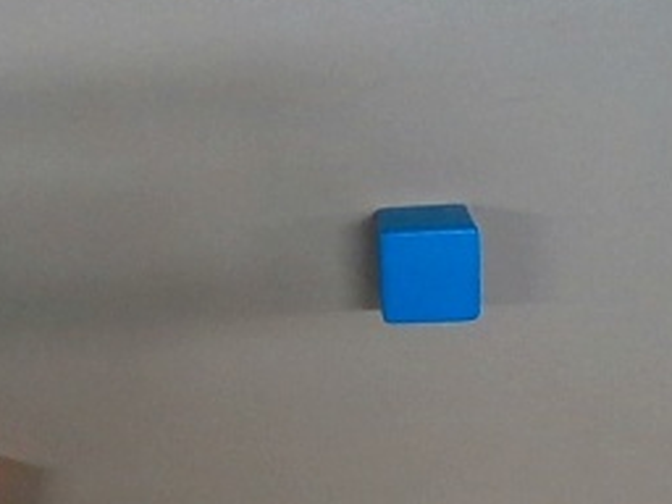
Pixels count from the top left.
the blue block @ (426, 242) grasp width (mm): 49
